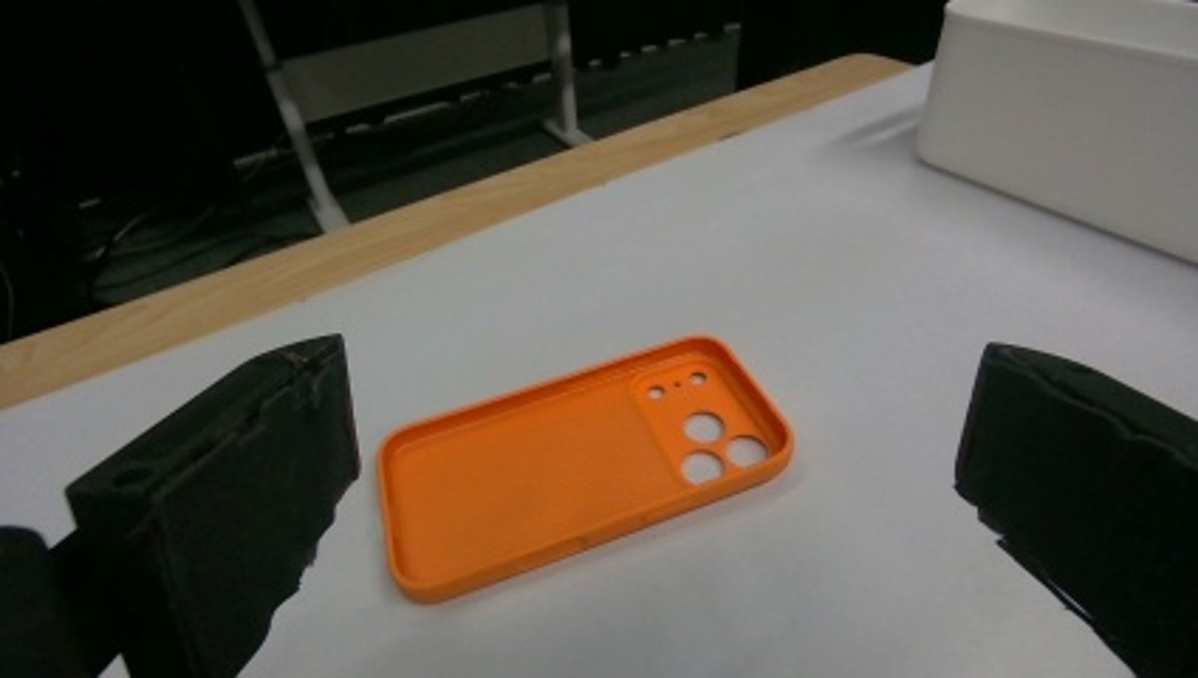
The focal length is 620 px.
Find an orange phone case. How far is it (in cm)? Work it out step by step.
Pixel: (583, 459)
Opposite edges: (384, 527), (767, 399)
Apparent size = √((767 - 384)² + (527 - 399)²) = 404 px
True size ≈ 15.5 cm
Depth = focal length · true size / apparent size = 620 · 15.5 / 404 = 23.8 cm
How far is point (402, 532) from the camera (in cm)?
22.5
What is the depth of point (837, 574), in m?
0.205
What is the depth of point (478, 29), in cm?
164.0
